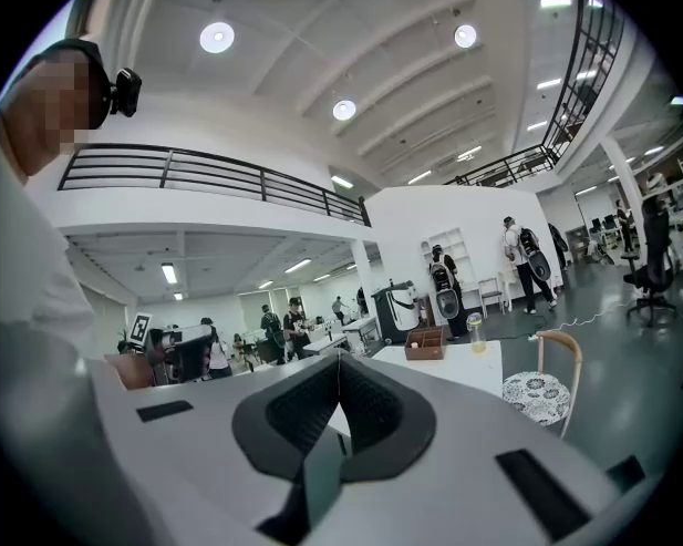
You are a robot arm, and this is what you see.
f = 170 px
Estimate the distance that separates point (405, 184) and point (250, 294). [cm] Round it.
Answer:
The estimated distance from point (250, 294) to point (405, 184) is 890 cm.
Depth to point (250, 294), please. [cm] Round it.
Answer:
From the lens, point (250, 294) is about 668 cm away.
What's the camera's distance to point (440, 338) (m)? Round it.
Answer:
Along the camera's viewing axis, point (440, 338) is 0.76 m out.
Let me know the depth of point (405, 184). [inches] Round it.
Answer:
In camera coordinates, point (405, 184) has a depth of 292 in.
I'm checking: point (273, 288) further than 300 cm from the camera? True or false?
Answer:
True.
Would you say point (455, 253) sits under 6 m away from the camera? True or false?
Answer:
True.
